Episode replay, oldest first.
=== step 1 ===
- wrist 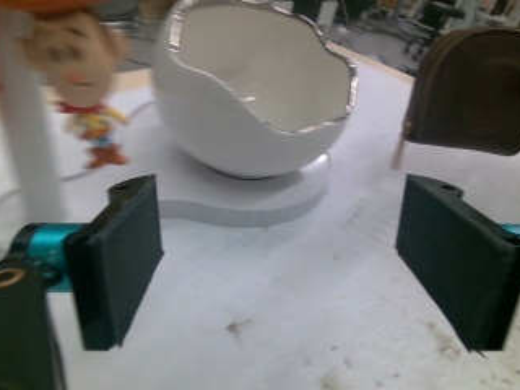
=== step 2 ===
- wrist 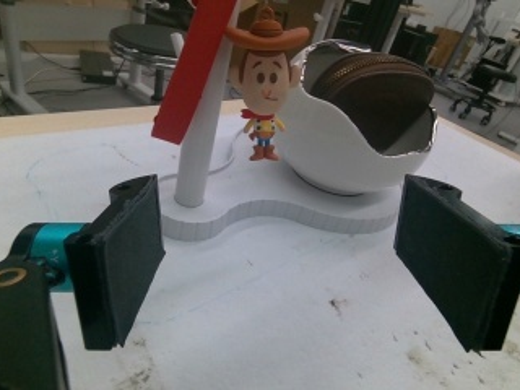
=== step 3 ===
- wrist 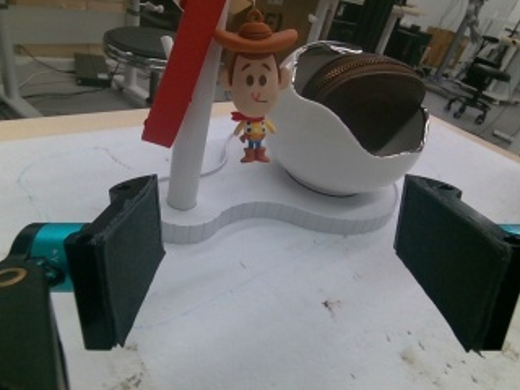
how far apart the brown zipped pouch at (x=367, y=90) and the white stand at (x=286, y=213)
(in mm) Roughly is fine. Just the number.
115
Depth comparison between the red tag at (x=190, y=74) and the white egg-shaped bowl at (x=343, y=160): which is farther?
white egg-shaped bowl
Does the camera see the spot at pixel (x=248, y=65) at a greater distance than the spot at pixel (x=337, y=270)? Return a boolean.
False
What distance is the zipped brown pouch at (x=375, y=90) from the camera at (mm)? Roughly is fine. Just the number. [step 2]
273
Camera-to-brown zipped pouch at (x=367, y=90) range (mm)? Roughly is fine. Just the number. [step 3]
276
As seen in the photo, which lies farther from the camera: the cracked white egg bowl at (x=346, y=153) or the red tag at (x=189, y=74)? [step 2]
cracked white egg bowl
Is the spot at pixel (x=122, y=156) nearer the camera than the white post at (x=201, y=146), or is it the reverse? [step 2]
white post at (x=201, y=146)
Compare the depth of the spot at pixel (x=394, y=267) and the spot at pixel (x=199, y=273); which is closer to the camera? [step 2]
spot at pixel (x=199, y=273)
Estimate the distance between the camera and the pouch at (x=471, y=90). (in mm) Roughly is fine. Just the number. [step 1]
251
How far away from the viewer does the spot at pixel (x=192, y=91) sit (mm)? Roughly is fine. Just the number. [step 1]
192
